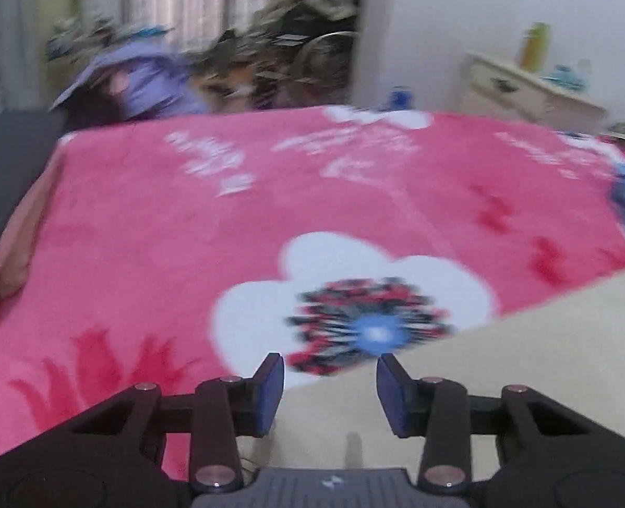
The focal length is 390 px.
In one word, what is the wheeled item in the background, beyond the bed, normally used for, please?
Transport

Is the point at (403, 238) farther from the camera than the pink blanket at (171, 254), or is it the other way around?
point at (403, 238)

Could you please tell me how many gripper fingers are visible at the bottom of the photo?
Two fingers.

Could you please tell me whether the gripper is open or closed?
It is open.

